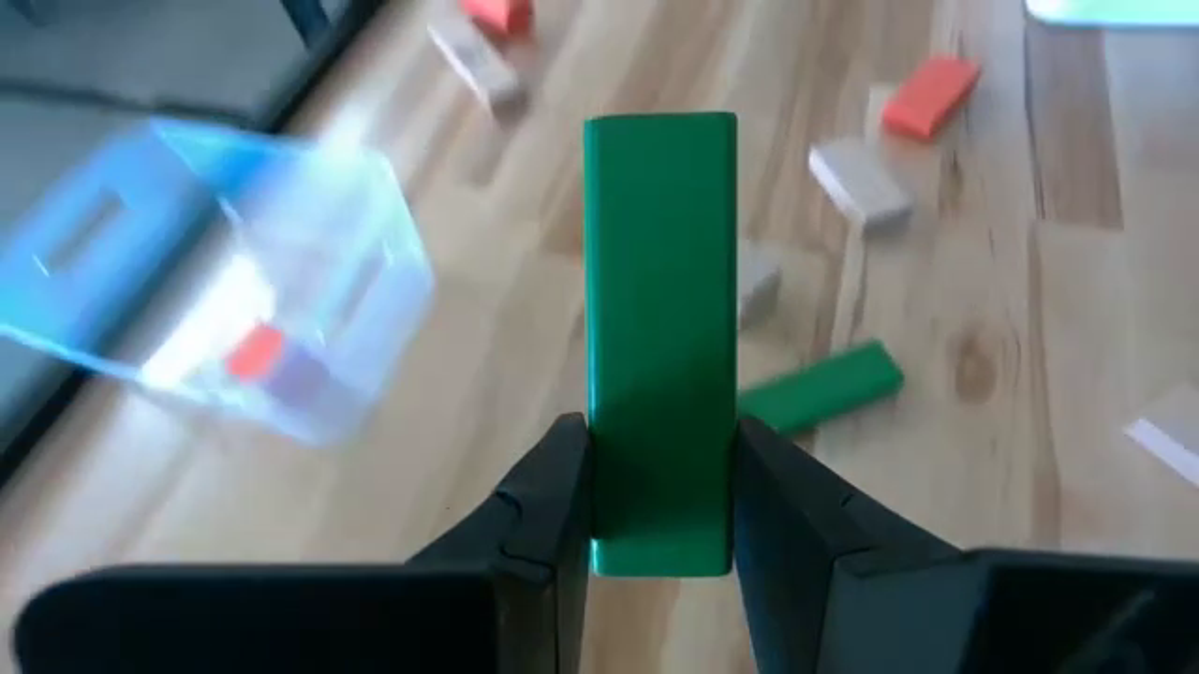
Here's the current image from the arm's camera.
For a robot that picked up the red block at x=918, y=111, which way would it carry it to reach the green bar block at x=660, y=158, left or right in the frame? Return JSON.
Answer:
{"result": "left"}
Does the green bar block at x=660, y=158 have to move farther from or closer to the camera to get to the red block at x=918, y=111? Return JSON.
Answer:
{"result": "farther"}
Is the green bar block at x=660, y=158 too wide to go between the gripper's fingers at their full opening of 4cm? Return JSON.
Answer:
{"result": false}
